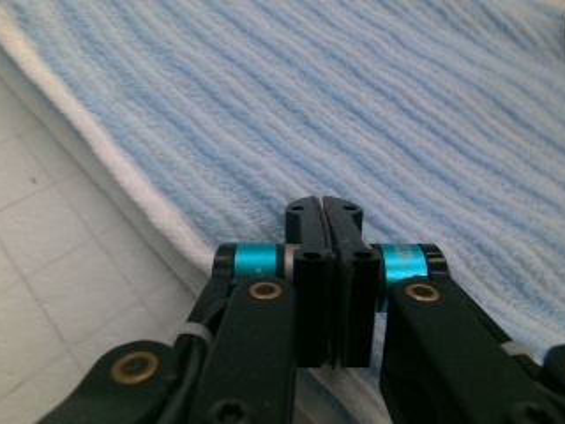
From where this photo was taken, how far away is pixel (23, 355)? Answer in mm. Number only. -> 92
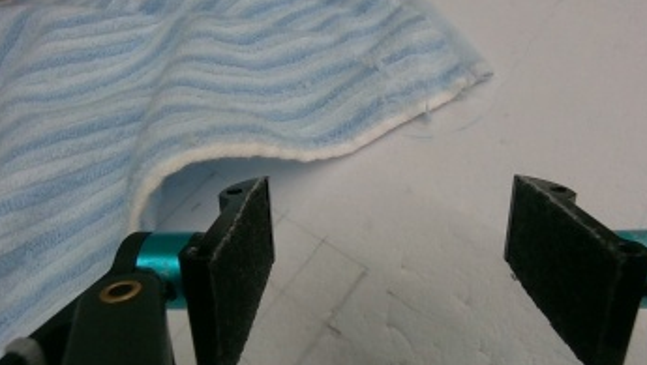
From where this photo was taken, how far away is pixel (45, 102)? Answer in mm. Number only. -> 201
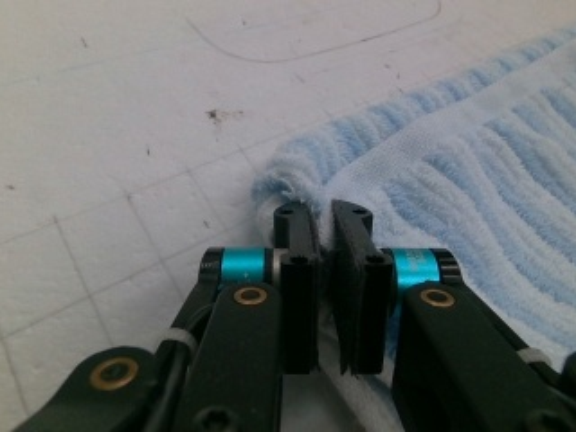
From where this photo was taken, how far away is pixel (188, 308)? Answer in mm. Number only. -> 74
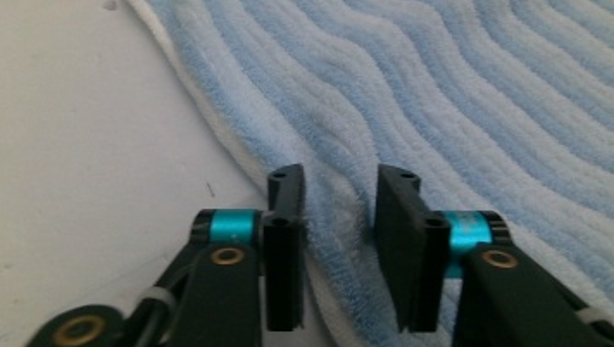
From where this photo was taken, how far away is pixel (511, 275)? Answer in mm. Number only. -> 65
